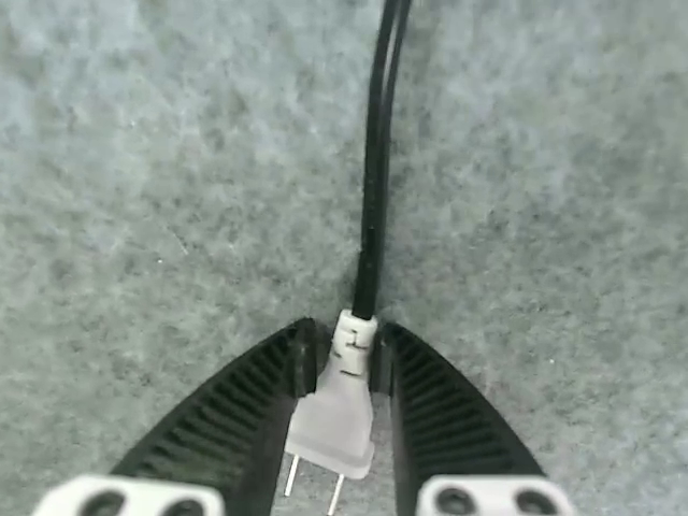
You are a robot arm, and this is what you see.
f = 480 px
the white two-prong plug at pixel <333, 420> depth (inches): 5.0
point-to-point distance the spot at pixel <587, 499>–the white two-prong plug at pixel <333, 420> (inches): 3.4
camera-to-spot at pixel <656, 56> distance (inches): 3.7
